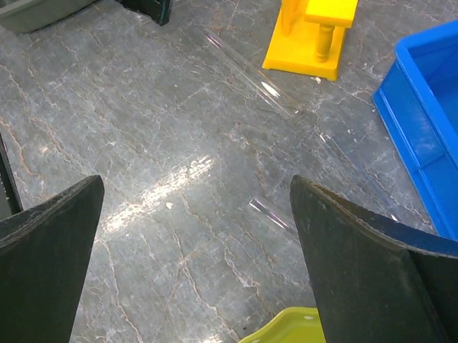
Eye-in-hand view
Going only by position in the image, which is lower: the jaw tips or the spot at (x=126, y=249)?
the spot at (x=126, y=249)
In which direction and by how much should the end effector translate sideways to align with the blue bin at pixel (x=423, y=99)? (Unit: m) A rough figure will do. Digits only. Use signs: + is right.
0.16
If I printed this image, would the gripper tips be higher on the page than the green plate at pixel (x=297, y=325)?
yes
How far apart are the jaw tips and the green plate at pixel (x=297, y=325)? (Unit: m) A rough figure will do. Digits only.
0.20
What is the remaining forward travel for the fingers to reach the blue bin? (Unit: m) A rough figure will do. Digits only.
0.09
